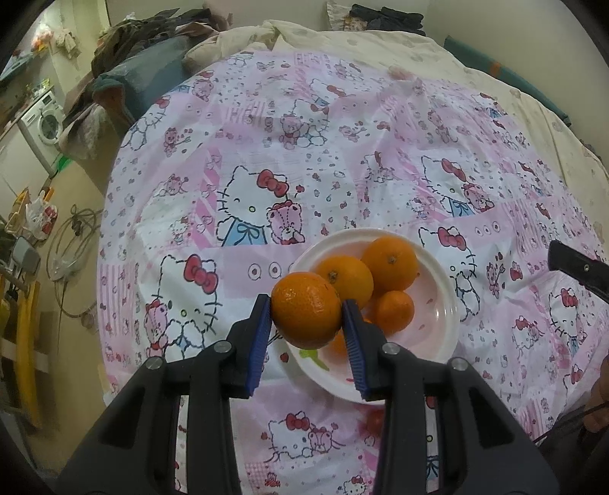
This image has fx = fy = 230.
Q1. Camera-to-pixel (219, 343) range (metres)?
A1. Approx. 0.078 m

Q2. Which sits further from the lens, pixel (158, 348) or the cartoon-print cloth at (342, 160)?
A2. The cartoon-print cloth at (342, 160)

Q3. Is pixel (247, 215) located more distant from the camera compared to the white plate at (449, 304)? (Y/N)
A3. Y

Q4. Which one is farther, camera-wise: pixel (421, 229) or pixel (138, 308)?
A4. Pixel (421, 229)

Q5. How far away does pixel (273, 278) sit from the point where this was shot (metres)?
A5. Approx. 0.247 m

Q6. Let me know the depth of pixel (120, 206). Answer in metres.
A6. Approx. 0.261 m

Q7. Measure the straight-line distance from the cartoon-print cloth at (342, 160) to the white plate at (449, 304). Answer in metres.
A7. Approx. 0.253 m

